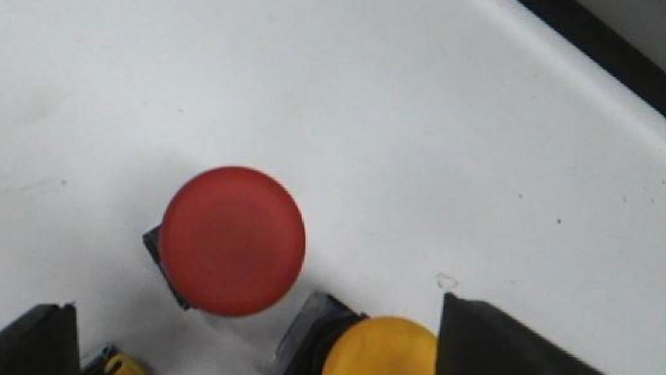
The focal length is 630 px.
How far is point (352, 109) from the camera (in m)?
0.251
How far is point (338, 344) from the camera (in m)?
0.170
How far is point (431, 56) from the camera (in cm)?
26.0
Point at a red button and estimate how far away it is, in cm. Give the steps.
Position in the image: (233, 231)
Edges: (232, 167), (232, 315)
Size in the image = 315 − 167 = 148 px
Physical size ≈ 3.8 cm
Depth = focal length × physical size ÷ size in the image = 630 × 3.8 ÷ 148 = 16.2 cm
